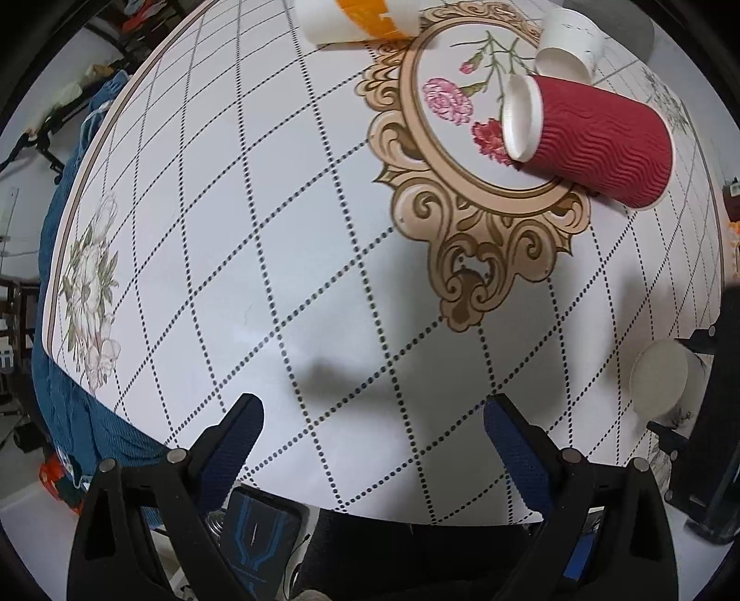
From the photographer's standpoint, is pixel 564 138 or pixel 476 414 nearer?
pixel 564 138

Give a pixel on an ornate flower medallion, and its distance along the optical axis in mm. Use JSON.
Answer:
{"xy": [462, 153], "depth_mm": 157}

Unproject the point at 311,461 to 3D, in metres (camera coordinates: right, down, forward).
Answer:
(-0.038, 0.093, 0.159)

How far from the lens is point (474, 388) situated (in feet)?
0.516

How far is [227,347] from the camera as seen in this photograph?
0.161m

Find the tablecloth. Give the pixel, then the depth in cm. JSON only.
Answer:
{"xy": [277, 230], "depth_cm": 16.0}

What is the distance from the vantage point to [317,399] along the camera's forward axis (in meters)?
0.159

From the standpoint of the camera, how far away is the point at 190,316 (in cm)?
16.1

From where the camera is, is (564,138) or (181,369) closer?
(564,138)

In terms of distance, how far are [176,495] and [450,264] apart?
163mm

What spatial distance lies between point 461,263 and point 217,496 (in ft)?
0.529

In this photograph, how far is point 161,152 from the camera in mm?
162

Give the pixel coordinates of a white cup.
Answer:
(571, 44)

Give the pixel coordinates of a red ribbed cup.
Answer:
(596,138)

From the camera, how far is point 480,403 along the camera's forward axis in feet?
0.517

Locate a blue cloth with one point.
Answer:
(64,378)

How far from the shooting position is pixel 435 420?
0.517ft

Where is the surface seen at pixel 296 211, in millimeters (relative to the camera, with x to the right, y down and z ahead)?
(-46, -62, 160)

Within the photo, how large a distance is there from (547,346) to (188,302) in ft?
0.779

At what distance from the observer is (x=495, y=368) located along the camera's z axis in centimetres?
15.7

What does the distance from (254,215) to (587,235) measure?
0.753 feet
